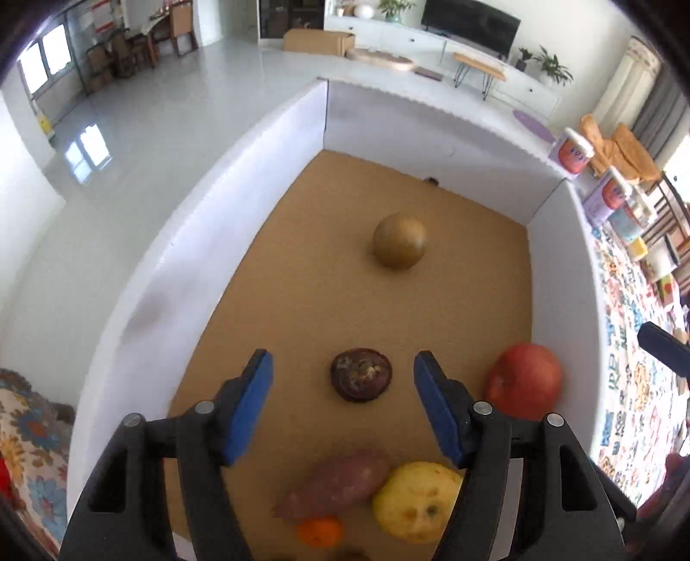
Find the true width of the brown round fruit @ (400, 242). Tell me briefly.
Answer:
Measured across, the brown round fruit @ (400, 242) comes to 1.7 inches.
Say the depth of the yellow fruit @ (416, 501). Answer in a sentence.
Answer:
Along the camera's viewing axis, the yellow fruit @ (416, 501) is 4.2 inches out.
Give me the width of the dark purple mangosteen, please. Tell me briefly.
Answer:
Measured across, the dark purple mangosteen comes to 1.5 inches.
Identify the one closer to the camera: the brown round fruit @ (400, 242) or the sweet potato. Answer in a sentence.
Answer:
Measured from the camera, the closer of the brown round fruit @ (400, 242) and the sweet potato is the sweet potato.
